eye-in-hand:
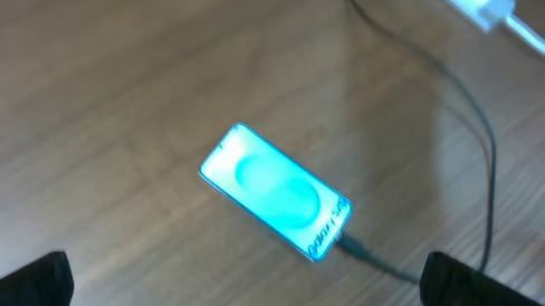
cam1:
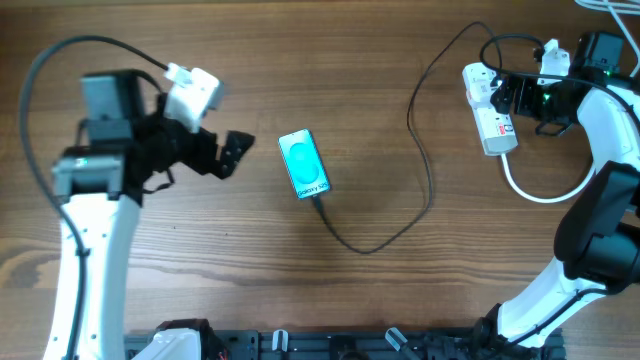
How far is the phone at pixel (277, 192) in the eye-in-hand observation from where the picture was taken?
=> Looks like 35.4 cm.
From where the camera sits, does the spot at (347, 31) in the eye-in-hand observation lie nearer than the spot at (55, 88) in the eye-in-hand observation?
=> No
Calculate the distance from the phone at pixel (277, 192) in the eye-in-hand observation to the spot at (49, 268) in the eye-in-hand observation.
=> 27.8 cm or so.
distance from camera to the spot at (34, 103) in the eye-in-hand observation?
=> It's roughly 34.1 cm from the lens.
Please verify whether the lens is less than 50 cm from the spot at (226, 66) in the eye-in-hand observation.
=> Yes
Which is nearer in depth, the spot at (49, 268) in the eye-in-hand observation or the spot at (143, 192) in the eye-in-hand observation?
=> The spot at (49, 268) in the eye-in-hand observation is closer to the camera.
